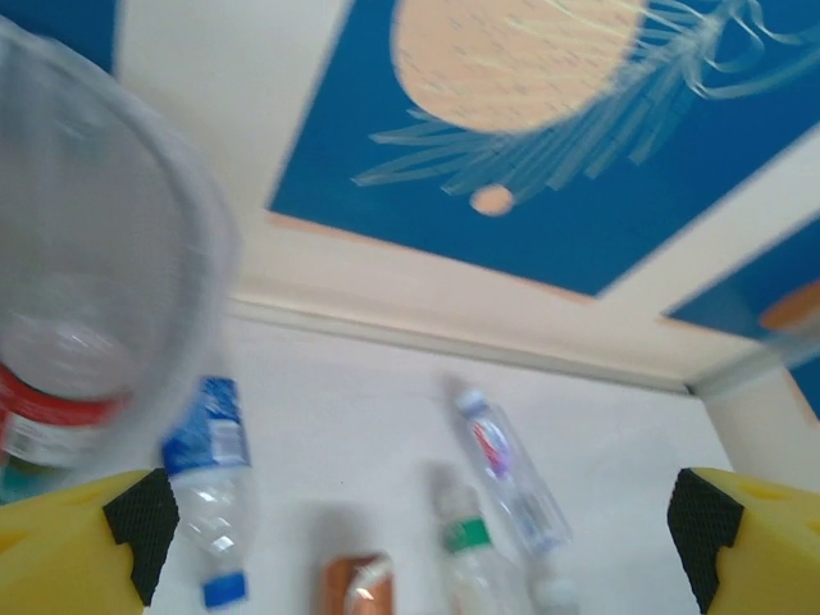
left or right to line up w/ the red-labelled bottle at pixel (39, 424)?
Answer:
Left
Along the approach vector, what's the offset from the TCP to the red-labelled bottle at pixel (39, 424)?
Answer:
Around 0.119 m
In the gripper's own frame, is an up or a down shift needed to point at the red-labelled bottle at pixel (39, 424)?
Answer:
Down
